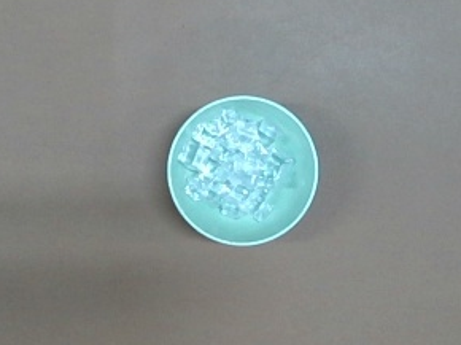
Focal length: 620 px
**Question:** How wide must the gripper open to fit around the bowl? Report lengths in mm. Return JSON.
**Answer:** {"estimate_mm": 136}

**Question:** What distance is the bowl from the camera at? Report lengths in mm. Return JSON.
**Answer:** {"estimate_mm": 575}

